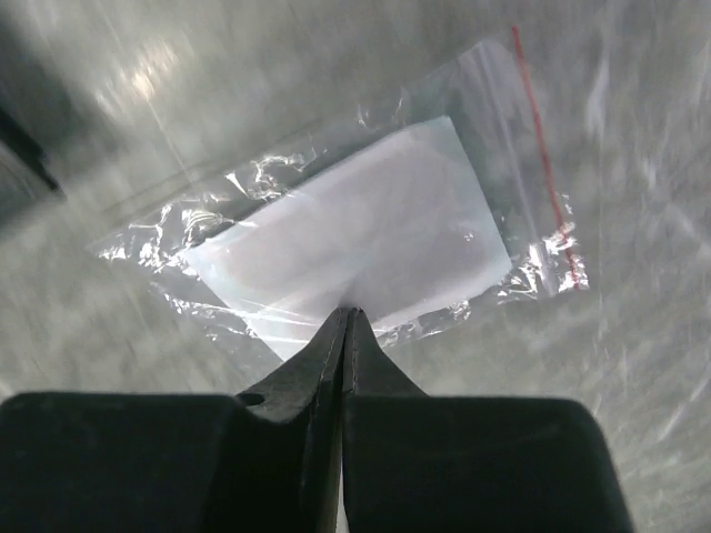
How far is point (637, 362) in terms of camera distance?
185 millimetres

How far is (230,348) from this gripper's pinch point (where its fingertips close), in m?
0.046

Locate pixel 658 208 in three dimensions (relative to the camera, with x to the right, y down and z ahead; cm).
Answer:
(9.8, -1.9, 14.4)

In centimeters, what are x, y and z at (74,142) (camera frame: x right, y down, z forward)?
(-7.7, -3.3, 11.5)

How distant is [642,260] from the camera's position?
15.5 cm

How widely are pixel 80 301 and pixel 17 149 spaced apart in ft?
0.200

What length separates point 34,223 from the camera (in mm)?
126

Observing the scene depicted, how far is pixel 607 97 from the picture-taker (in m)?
0.123

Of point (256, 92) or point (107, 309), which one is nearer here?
point (256, 92)

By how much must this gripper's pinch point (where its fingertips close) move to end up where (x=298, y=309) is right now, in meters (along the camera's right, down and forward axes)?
(-0.017, -0.003, 0.002)

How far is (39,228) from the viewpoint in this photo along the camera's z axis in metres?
0.127

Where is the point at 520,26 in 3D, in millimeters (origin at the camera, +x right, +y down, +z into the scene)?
(40, -61, 111)

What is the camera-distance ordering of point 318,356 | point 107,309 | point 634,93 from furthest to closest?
point 107,309
point 634,93
point 318,356

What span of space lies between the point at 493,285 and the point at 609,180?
50 mm

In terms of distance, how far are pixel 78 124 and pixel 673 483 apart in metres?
0.324

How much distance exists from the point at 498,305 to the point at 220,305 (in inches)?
3.89

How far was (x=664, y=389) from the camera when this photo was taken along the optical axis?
0.646ft

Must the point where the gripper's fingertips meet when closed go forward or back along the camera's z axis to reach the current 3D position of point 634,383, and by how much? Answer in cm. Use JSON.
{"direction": "forward", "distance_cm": 4.3}

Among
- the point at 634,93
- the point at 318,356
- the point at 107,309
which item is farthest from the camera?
the point at 107,309

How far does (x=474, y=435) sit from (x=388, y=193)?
10.6cm

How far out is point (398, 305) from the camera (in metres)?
0.155

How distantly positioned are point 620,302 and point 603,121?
0.243 feet

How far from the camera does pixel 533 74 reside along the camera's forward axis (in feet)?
0.385

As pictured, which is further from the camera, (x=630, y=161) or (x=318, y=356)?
(x=630, y=161)

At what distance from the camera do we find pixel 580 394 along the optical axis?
0.193 meters

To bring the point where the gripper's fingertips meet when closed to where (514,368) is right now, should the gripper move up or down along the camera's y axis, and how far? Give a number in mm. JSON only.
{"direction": "down", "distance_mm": 24}
